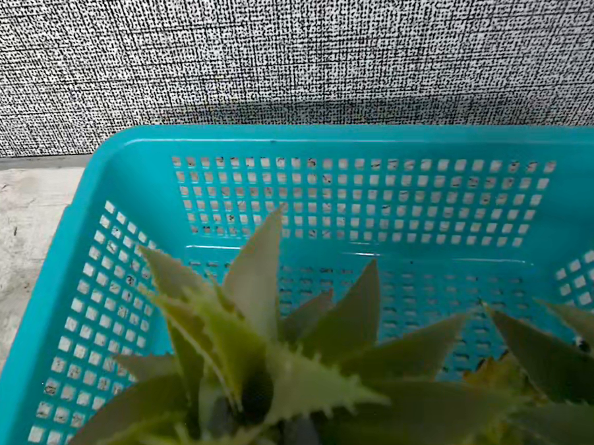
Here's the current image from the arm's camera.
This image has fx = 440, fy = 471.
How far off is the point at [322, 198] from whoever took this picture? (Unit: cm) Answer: 31.9 centimeters
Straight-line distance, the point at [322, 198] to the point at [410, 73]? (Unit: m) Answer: 0.144 meters
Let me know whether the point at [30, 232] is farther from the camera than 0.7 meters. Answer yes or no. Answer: no
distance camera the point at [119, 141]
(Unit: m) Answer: 0.292 meters
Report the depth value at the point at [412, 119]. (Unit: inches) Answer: 16.5 inches
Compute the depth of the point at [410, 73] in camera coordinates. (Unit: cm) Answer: 37.9 centimeters
